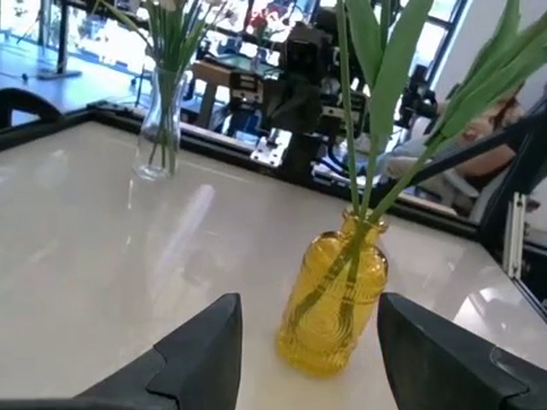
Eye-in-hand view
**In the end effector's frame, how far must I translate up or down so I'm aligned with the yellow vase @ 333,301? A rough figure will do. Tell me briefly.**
It's 0.09 meters down in the gripper's frame.

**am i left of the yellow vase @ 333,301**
Yes

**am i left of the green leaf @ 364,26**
Yes

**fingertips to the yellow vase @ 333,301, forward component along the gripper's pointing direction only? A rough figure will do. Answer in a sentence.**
Moving straight along its axis, the tool tip reaches the level of the yellow vase @ 333,301 after 0.18 meters.

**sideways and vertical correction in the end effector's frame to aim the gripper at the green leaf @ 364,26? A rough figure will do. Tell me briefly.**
Go 0.04 meters right and 0.08 meters up.

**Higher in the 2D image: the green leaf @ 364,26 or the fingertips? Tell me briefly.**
The green leaf @ 364,26 is higher in the 2D image.

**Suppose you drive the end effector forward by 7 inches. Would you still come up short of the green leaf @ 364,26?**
No

